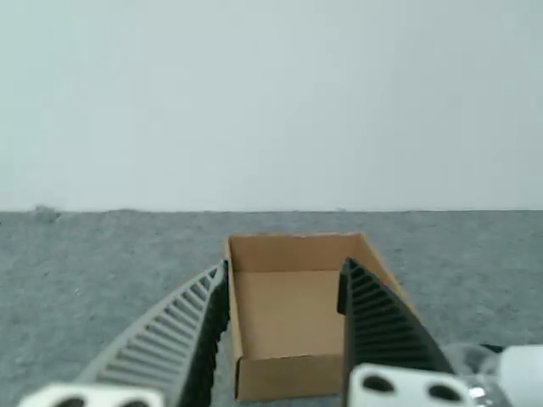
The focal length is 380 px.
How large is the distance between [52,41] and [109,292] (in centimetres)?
28.3

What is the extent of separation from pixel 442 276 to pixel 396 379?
0.45 metres

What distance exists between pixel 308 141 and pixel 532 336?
34.0 centimetres

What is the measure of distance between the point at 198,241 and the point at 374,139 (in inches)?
11.07

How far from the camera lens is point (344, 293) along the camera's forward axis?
108mm

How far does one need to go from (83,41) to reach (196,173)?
200 millimetres

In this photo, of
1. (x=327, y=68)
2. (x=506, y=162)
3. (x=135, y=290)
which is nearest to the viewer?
(x=135, y=290)

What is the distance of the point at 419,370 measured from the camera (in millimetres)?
73

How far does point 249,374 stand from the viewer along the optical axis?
283mm

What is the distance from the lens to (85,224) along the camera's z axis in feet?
1.62

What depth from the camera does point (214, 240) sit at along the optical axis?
19.23 inches

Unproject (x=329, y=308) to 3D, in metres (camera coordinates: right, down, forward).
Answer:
(0.060, 0.107, 0.397)

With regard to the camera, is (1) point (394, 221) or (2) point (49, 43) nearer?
(2) point (49, 43)

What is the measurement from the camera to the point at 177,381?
0.249ft

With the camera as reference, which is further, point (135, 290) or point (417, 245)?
point (417, 245)

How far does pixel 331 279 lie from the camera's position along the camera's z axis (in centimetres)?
43.7

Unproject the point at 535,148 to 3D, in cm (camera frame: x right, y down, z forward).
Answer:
(40.7, -8.7, 59.2)

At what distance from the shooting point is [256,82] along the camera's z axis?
1.571 ft

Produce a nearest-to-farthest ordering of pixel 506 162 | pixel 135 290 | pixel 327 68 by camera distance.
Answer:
pixel 135 290
pixel 327 68
pixel 506 162

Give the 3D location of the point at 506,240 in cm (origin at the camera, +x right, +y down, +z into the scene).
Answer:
(34.2, 5.1, 56.0)

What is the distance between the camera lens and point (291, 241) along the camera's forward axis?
42.3 centimetres

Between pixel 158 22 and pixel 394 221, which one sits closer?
pixel 158 22

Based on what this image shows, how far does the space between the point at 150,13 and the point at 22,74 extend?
162 millimetres
